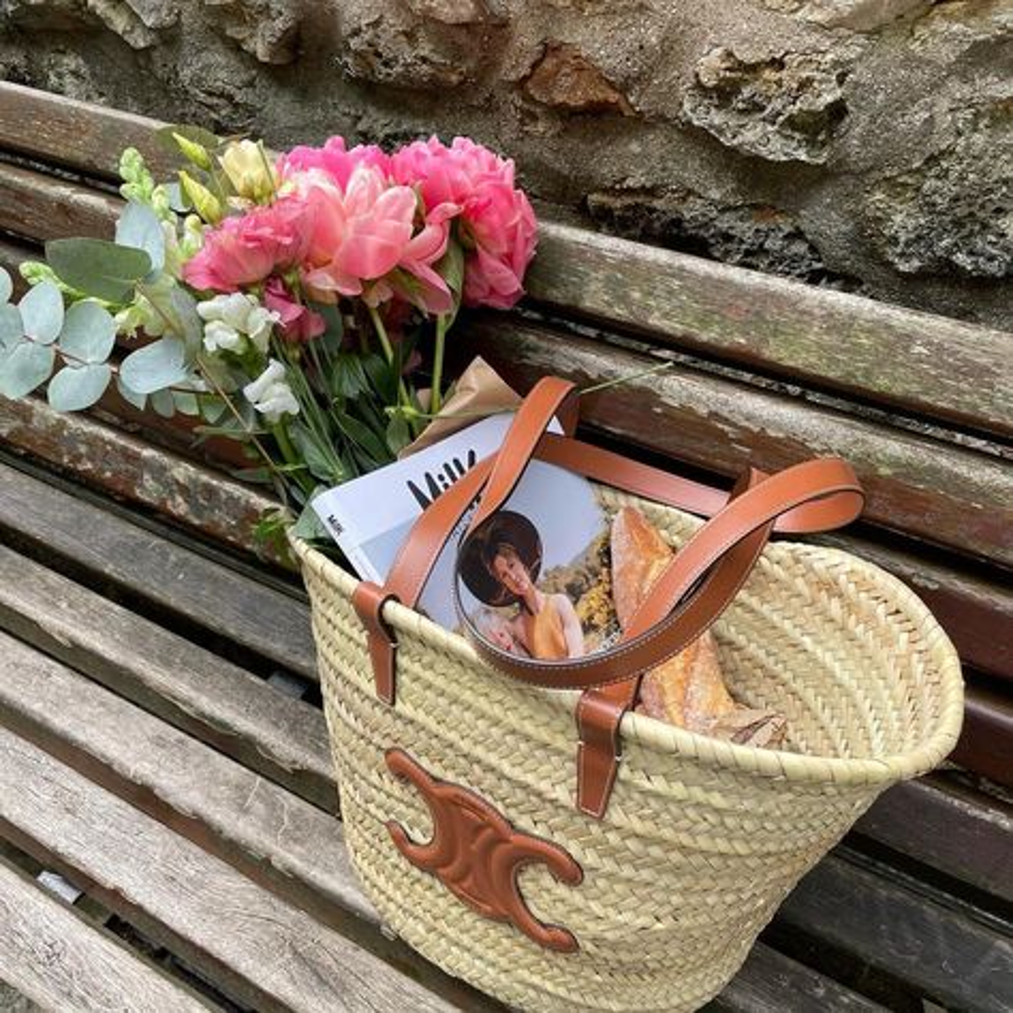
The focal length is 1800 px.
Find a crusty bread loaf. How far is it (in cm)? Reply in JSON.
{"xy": [691, 667], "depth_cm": 110.8}
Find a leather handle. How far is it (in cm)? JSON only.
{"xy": [687, 580], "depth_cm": 96.8}
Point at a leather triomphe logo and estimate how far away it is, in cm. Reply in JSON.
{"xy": [481, 853], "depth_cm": 105.6}
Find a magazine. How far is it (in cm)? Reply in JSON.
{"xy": [503, 558], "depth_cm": 110.8}
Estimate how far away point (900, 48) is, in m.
1.11
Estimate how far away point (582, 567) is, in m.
1.15
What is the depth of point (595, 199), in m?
1.25
